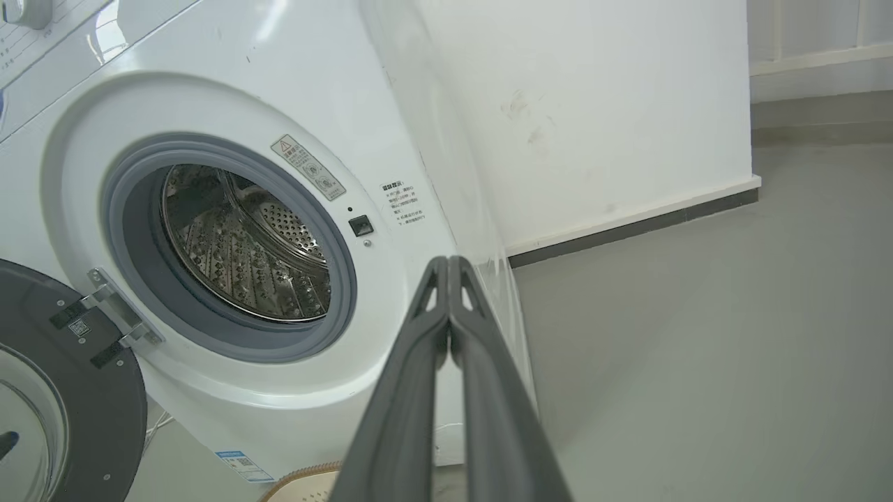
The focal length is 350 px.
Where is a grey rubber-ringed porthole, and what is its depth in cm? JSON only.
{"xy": [246, 337], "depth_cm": 55.7}
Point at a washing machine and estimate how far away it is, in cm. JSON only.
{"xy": [178, 245], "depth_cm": 56.2}
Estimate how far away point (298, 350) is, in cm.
51.4
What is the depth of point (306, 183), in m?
0.381
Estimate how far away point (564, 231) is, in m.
1.037
